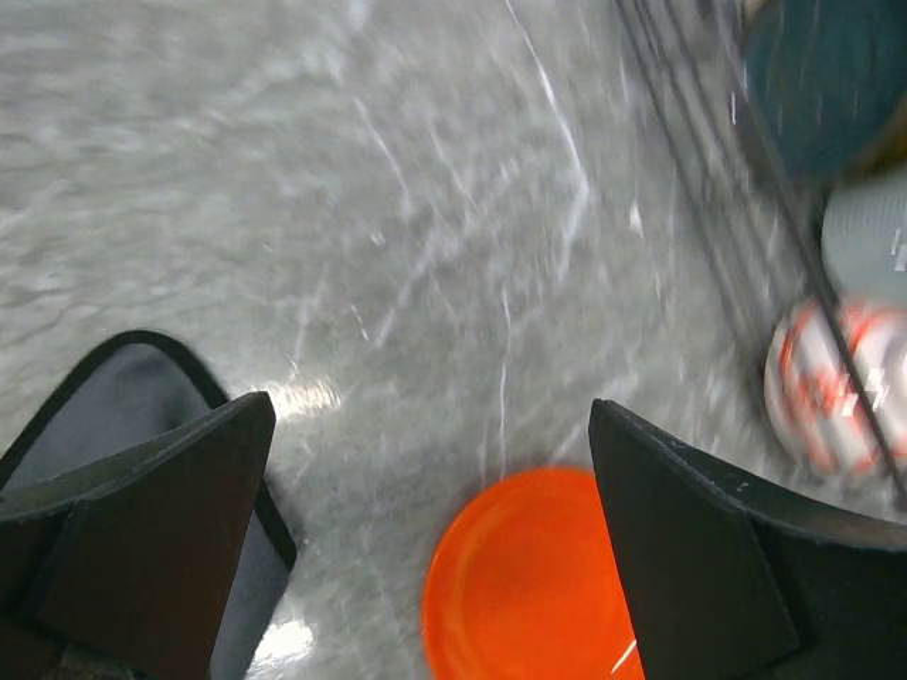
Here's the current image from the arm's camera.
The horizontal direction the orange plate seen at <525, 602> must move in the image to reach the rack seen at <685, 43> is right.
Along the image's vertical axis, the rack seen at <685, 43> is displaced from the orange plate seen at <525, 602> in this direction: up.
